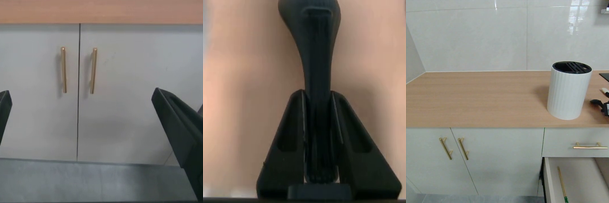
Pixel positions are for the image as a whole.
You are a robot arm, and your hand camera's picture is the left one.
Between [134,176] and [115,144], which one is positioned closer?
[115,144]

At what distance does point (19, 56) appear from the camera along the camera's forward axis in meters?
0.501

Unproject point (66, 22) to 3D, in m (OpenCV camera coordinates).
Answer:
(-0.082, -0.184, 0.440)

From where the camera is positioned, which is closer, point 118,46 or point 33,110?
point 118,46

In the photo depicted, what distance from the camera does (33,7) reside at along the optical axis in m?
0.474

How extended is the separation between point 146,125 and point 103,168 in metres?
0.437

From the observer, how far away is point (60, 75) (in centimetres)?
55.7

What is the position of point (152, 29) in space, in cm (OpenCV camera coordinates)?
(11.9, -17.1, 48.4)

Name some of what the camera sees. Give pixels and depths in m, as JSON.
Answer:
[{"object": "cabinet doors", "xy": [128, 90], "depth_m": 0.617}]

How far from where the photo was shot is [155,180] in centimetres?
104.2

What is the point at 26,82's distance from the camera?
1.860 ft

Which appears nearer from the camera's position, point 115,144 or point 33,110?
point 33,110

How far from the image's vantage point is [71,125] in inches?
28.63

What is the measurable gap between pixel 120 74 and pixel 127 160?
517 millimetres

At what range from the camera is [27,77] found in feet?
1.819

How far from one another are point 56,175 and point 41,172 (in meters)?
0.087

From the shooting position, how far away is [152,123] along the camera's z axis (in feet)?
2.430

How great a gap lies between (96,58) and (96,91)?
0.390ft
